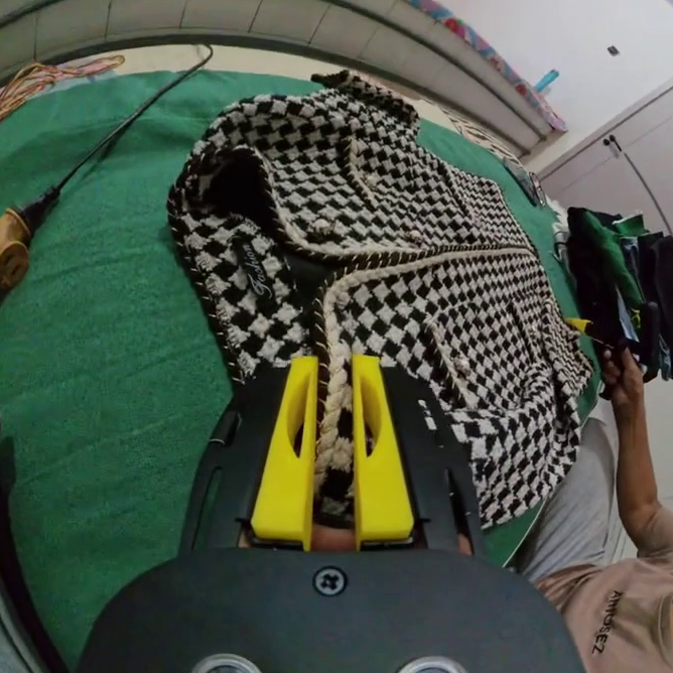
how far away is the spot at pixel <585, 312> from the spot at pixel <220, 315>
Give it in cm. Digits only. 101.3
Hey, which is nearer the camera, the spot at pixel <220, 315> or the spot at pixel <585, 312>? spot at pixel <220, 315>
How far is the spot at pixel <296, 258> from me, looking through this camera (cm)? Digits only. 25.6
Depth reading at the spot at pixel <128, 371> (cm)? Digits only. 17.7
